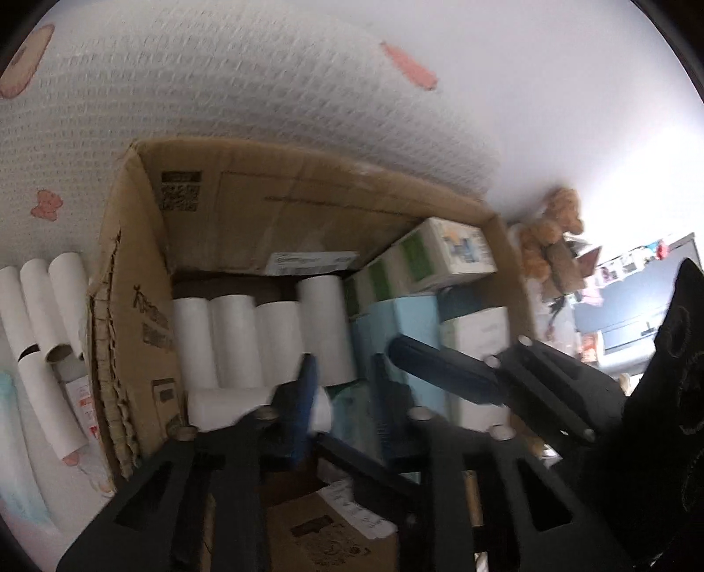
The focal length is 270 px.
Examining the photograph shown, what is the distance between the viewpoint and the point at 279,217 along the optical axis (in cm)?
16.9

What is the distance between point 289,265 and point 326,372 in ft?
0.321

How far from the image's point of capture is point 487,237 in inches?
9.55

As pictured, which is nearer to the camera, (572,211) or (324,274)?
(324,274)

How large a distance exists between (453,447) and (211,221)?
0.563ft

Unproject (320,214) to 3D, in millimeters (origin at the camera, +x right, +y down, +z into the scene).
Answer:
(-20, -54, 177)

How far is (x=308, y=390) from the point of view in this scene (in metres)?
0.098

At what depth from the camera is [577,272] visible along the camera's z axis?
455mm

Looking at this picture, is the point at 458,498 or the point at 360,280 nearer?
the point at 458,498

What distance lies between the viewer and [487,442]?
0.217ft

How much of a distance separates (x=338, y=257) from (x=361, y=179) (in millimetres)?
89

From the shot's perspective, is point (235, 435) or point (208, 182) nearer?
point (235, 435)

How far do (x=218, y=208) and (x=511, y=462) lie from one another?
7.17 inches

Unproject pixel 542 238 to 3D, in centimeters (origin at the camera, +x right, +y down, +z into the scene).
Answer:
(46.8, -13.4, 52.3)

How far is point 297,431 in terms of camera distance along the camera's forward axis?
76mm

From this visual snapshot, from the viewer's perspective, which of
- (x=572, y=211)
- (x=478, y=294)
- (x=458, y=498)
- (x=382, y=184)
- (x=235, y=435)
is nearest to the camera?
(x=458, y=498)

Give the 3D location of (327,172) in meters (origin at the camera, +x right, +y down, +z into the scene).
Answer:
(-0.012, -0.070, 0.144)

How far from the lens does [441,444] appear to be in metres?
0.065

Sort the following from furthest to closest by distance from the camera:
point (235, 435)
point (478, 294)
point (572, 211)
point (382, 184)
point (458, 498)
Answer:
point (572, 211)
point (478, 294)
point (382, 184)
point (235, 435)
point (458, 498)

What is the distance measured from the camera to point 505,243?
23.4 cm

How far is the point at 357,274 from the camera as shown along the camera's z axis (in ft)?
0.881

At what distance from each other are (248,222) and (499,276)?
22.8 centimetres

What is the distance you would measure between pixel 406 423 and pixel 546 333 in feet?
2.233
